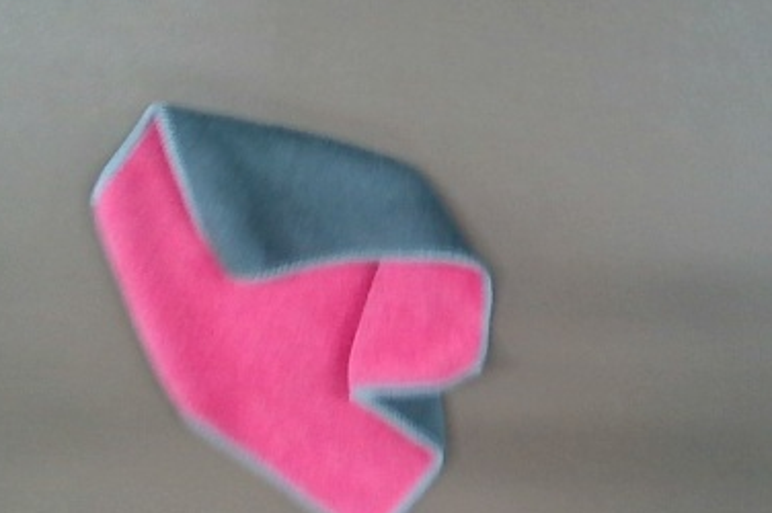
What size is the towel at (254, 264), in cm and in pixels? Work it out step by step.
Actual size ≈ 21.5 cm
Endpoints: (108, 163), (440, 394)
Size in pixels = √((440 - 108)² + (394 - 163)²) = 404 px
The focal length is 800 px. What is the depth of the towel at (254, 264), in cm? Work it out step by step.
Depth = focal length · actual size / size in pixels = 800 · 21.5 / 404 = 42.6 cm
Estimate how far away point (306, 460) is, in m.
0.462
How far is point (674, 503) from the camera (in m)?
0.467
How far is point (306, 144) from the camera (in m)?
0.405
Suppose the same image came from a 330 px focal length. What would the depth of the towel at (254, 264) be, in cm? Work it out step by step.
Depth = focal length · actual size / size in pixels = 330 · 21.5 / 404 = 17.6 cm
